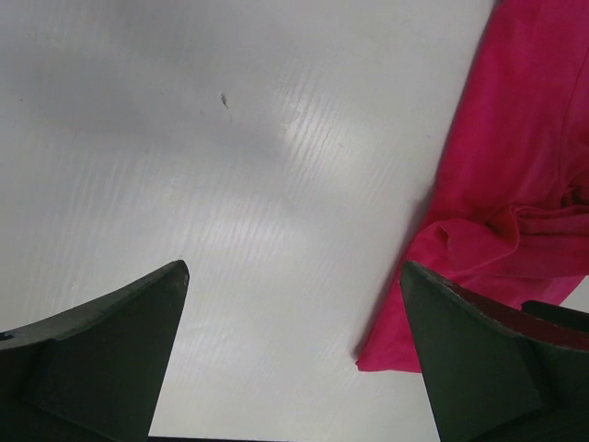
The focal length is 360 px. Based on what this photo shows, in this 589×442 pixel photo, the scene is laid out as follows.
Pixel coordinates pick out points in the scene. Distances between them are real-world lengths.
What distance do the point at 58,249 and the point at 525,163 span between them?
0.991 ft

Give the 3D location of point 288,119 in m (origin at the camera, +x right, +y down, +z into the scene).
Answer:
(-0.005, -0.061, 0.206)

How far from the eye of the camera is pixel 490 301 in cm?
9.8

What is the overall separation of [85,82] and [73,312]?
0.430 feet

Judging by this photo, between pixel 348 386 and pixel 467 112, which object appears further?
pixel 348 386

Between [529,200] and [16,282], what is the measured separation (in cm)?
33.8

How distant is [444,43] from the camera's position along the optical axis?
8.21 inches

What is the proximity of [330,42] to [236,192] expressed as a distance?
99 millimetres

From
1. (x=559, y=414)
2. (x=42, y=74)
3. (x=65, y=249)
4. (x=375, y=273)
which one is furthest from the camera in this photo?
(x=375, y=273)

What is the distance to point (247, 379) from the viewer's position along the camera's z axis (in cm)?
29.2

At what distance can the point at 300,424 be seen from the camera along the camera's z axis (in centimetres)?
33.7

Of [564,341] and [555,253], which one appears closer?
[564,341]

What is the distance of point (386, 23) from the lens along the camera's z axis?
0.195 metres

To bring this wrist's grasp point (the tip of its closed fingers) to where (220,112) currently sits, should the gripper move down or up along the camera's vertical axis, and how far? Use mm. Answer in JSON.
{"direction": "up", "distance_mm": 79}

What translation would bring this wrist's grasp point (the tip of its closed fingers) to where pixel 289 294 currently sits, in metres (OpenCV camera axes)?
(-0.004, 0.032, 0.113)

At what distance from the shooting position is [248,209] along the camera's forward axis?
8.84 inches

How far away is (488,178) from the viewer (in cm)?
24.9

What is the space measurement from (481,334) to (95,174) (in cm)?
19.4

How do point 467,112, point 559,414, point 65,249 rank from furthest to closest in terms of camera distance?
point 467,112, point 65,249, point 559,414

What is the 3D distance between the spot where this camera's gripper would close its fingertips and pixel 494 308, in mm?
78

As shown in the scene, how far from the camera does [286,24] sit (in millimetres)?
183

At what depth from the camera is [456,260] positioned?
0.773 ft

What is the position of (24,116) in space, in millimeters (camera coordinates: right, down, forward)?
(-132, -53, 173)

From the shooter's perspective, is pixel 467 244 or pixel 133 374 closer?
pixel 133 374

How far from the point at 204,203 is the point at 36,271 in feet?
0.345

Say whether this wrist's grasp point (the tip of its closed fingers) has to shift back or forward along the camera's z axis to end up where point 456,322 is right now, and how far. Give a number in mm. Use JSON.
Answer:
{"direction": "back", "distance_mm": 52}

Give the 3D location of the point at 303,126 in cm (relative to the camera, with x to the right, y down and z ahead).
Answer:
(0.3, -5.8, 21.0)
